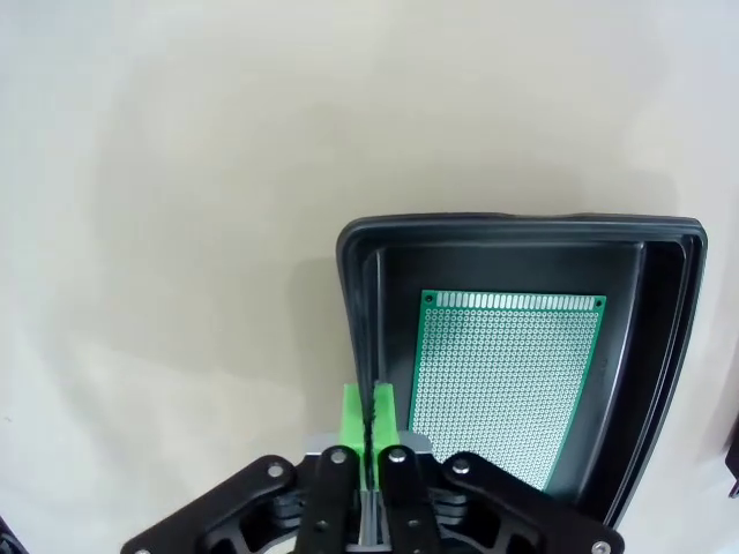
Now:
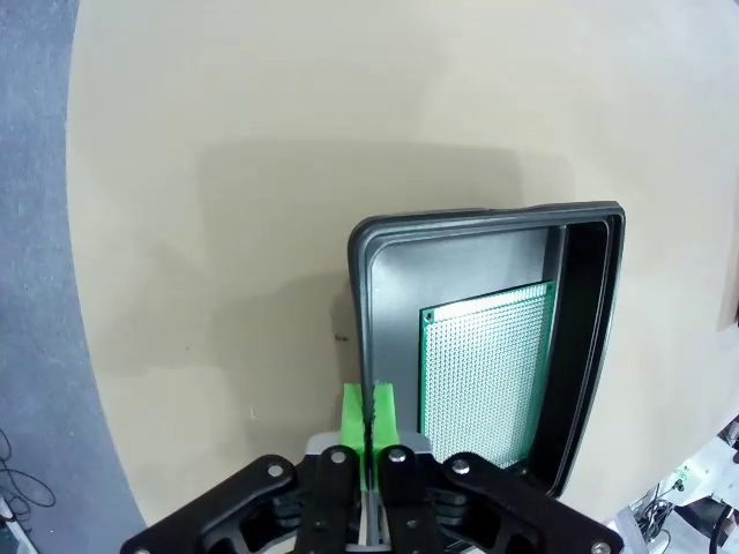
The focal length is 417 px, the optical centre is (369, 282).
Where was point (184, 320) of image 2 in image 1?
out of view
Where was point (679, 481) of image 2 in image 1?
out of view
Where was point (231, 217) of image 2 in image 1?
out of view
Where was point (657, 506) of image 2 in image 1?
out of view
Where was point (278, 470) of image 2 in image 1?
on the gripper
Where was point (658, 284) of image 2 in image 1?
hidden
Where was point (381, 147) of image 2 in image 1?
out of view
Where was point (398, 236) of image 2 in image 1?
moved
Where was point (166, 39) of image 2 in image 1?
out of view
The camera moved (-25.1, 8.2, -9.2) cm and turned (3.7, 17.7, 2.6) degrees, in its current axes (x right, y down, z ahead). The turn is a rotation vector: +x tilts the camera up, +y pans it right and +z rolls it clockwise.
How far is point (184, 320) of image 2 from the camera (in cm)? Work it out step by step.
Match in image 1: out of view, so can't triangulate
Depth by eye ≈ 15.9 cm
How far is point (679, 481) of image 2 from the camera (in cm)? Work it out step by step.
Match in image 1: out of view, so can't triangulate
Depth by eye ≈ 65.1 cm
